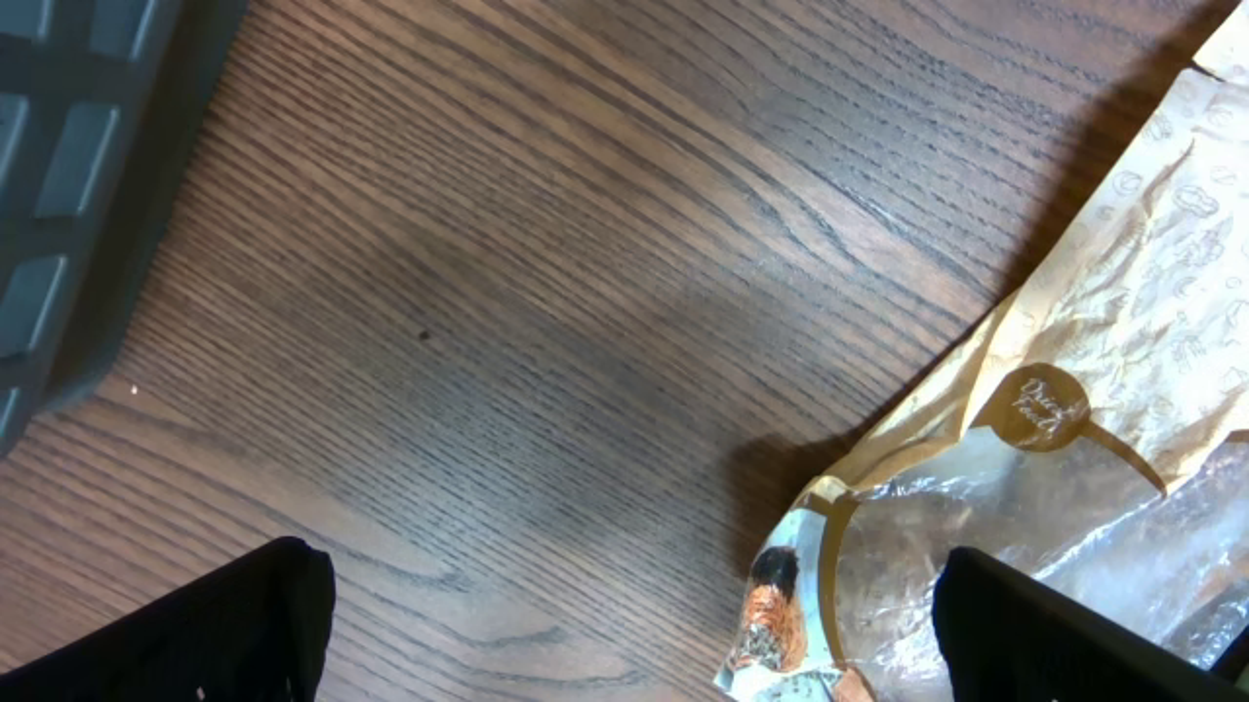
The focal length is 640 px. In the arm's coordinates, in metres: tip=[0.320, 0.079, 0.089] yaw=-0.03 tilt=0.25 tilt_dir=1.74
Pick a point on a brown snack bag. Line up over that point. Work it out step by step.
Brown snack bag: at (1056, 457)
Where the gripper would land: (641, 395)
Gap right in the image ~ 0.106 m
Gap up in the image ~ -0.005 m
Image right, in the arm's axes = (cos(yaw), sin(yaw)) = (cos(-0.03), sin(-0.03)) = (1.000, -0.030)
Image up, in the arm's axes = (-sin(yaw), cos(yaw)) = (0.030, 1.000)
Move = gap right * image right + gap up * image up = 0.106 * (1.000, -0.030) + (-0.005) * (0.030, 1.000) = (0.106, -0.008) m
New position = tip + move = (0.320, 0.079) + (0.106, -0.008) = (0.426, 0.071) m
Distance to move = sqrt(0.106**2 + (-0.008)**2) = 0.106 m
Lined up already (within 0.02 m)? 0.106 >= 0.02, so no
